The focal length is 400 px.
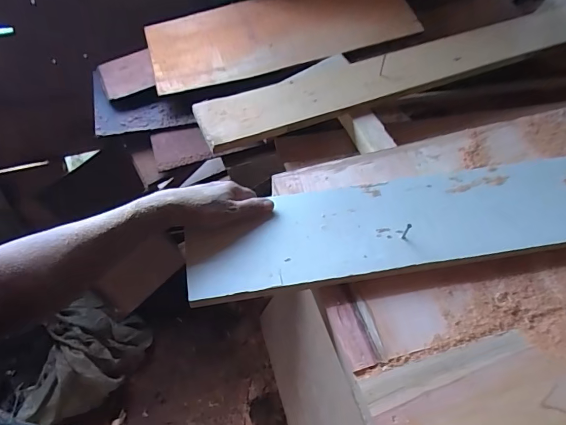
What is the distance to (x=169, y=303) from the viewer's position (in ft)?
4.075

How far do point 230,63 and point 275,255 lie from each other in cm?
53.7

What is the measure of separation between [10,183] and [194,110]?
0.682 metres

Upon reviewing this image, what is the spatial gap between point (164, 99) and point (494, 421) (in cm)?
77.4

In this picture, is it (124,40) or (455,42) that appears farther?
(124,40)

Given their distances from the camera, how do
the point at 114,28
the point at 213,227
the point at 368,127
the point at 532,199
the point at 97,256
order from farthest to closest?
the point at 114,28 → the point at 368,127 → the point at 532,199 → the point at 213,227 → the point at 97,256

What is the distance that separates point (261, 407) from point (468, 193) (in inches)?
37.25

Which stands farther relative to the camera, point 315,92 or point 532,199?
point 315,92

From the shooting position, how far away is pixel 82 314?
1.098 meters

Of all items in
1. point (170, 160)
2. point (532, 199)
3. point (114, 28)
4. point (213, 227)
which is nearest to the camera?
point (213, 227)

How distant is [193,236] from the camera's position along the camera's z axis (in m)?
0.489

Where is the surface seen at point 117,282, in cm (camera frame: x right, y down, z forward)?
(-48.3, 20.4, 113.4)

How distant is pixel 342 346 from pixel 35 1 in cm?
91.5

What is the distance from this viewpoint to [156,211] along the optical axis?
44.6cm

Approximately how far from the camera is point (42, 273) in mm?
377

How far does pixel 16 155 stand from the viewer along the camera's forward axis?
3.392 ft

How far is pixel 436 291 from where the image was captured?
486 millimetres

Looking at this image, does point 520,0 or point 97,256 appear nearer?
point 97,256

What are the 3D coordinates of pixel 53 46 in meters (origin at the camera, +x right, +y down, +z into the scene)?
(-0.527, -0.380, 0.903)

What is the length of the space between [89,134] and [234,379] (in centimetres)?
84.3

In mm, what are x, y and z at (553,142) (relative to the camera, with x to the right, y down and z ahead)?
(420, -108, 644)

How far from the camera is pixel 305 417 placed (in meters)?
0.992

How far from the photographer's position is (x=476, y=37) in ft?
2.813
